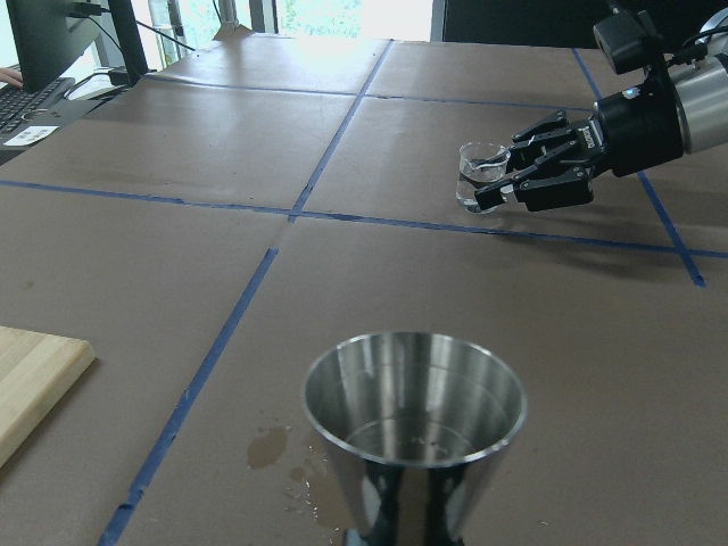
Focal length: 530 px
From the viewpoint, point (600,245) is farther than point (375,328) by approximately 0.10 meters.
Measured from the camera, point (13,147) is 0.80 meters away.
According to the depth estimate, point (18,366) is 0.37 meters from the camera.
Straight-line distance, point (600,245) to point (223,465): 0.41 meters.
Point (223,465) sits 0.33 meters from the camera.
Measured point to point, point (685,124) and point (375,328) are 0.30 meters apart.
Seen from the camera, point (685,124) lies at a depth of 0.43 meters.
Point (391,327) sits 0.43 meters from the camera.
